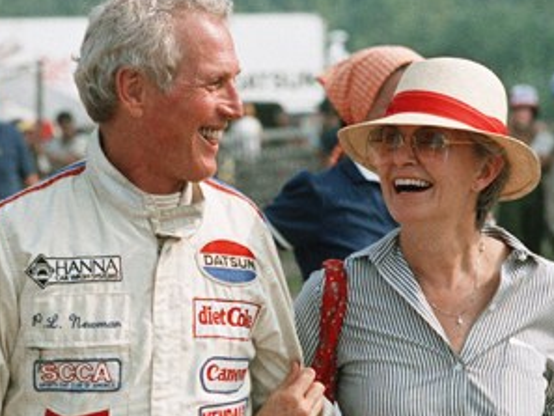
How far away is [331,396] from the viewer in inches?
150

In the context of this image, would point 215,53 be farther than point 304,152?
No

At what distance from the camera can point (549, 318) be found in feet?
12.6

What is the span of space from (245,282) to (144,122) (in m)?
0.39

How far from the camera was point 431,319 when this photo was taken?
3733 millimetres

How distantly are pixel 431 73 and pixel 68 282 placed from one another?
0.95 m

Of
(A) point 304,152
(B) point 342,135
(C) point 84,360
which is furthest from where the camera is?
(A) point 304,152

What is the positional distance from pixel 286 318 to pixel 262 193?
15590 mm

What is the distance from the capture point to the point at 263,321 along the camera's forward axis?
3623mm

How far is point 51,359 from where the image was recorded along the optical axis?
3392mm

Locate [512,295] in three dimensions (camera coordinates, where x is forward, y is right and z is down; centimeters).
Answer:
(381, 49, 19)

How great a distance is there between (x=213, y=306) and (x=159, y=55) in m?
0.50

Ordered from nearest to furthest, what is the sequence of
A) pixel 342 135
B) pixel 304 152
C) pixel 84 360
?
pixel 84 360 → pixel 342 135 → pixel 304 152

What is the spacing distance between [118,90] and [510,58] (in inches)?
2875

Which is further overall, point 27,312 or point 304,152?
point 304,152

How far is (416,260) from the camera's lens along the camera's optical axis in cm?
384

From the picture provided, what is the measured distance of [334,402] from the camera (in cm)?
384

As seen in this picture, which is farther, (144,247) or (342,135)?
(342,135)

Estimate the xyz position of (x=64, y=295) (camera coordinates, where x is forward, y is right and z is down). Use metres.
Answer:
(3.39, -0.41, 0.17)

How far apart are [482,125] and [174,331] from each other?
0.82 meters

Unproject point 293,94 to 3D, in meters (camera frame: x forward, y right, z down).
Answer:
(39.07, 0.36, -2.48)

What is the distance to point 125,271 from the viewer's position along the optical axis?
3.43 metres

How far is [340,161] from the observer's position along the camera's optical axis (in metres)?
5.09
